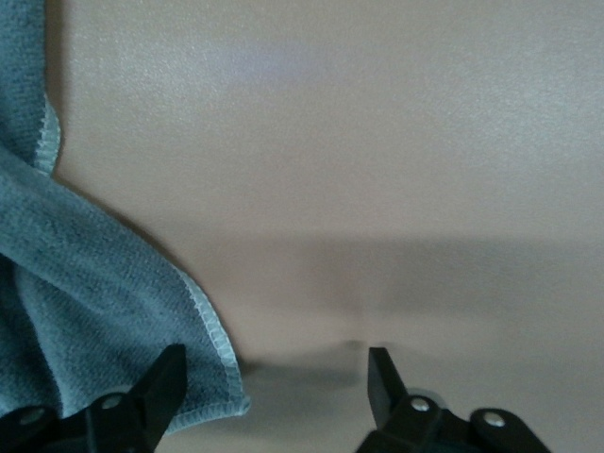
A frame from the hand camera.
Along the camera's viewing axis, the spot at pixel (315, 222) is 0.146 m out.
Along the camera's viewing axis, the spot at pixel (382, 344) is 0.155 m out.
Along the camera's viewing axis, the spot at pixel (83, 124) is 0.139 m out.
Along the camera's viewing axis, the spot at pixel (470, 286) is 0.152 m out.
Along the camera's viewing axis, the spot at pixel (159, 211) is 0.144 m out.
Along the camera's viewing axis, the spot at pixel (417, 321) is 0.153 m out.
